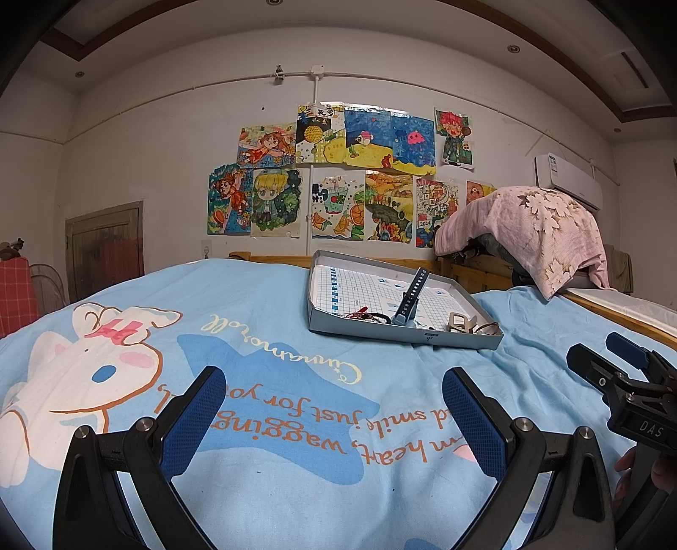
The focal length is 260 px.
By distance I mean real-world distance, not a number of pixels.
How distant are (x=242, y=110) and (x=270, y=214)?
2.106ft

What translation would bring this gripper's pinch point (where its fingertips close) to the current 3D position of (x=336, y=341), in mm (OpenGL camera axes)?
(3, -31, -229)

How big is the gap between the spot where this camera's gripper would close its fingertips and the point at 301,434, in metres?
0.089

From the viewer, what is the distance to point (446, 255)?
1216mm

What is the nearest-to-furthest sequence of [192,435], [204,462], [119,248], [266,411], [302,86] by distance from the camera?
[192,435]
[204,462]
[266,411]
[302,86]
[119,248]

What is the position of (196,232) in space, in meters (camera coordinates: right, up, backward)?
(-0.737, 0.330, -1.236)

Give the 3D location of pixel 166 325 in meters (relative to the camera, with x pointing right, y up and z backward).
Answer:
(-0.193, -0.035, -0.255)

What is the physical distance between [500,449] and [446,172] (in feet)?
4.876

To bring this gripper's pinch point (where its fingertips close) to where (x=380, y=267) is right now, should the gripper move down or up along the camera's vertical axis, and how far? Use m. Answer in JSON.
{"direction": "up", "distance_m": 0.097}

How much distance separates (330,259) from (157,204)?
4.095 ft

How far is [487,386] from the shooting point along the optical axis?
274 mm

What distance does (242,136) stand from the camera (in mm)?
1133

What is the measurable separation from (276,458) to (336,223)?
1.216 metres

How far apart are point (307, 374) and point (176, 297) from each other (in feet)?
0.740

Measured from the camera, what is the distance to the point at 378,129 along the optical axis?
1.162 m

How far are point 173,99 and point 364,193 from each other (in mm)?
1348

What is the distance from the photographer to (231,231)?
124.7 centimetres

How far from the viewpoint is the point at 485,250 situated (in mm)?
973

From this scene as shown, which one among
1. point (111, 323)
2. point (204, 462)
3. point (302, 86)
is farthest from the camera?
point (302, 86)

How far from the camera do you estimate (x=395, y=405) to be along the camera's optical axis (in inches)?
9.87

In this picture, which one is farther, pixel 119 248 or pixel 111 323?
pixel 119 248

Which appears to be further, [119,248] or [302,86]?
[119,248]

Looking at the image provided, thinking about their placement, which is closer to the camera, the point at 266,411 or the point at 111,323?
the point at 266,411

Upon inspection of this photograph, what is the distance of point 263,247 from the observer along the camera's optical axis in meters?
1.277

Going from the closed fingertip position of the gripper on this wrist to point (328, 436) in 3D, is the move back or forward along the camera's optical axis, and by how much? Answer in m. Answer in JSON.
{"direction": "forward", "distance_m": 0.056}

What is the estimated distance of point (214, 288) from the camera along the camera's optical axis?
37.9 cm

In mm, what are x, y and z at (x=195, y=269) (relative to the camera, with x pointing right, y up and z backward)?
(-265, 47, -446)
